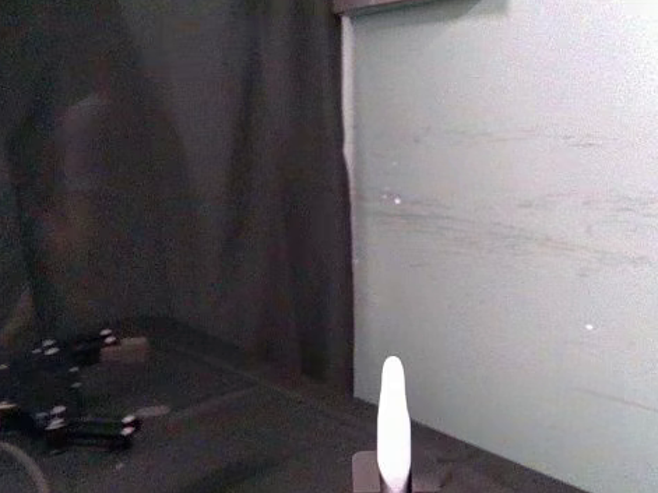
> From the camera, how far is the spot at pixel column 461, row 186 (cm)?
81.2
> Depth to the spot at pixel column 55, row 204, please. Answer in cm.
78.5
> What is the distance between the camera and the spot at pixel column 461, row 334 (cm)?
84.7
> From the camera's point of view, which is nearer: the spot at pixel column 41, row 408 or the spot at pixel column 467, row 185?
spot at pixel column 41, row 408
